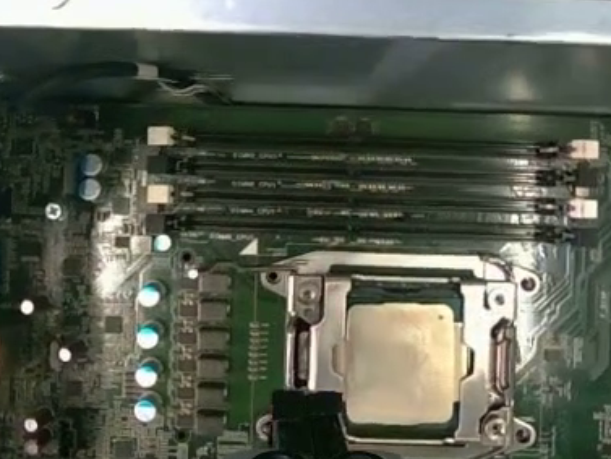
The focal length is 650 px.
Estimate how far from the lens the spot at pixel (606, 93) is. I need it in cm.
20.1cm
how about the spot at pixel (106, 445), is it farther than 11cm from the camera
yes
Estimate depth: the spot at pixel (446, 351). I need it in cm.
23.7cm
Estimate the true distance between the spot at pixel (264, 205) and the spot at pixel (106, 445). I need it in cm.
10.7cm
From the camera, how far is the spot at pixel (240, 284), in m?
0.239m
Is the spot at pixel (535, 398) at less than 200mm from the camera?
no
